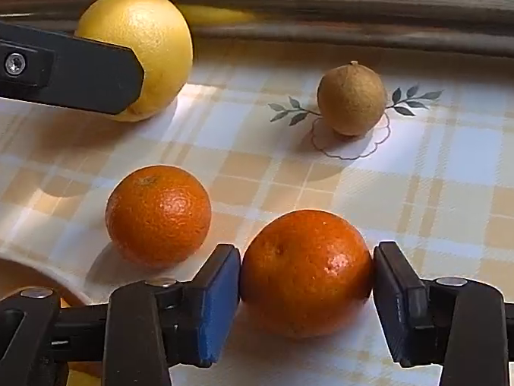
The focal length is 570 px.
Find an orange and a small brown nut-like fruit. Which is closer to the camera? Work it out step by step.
Orange: at (304, 273), depth ≈ 12.6 cm
Small brown nut-like fruit: at (351, 95), depth ≈ 20.7 cm
Depths: 12.6 < 20.7
Closer: orange
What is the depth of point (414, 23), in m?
0.23
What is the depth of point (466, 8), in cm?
22.1
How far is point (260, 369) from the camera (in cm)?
16.6
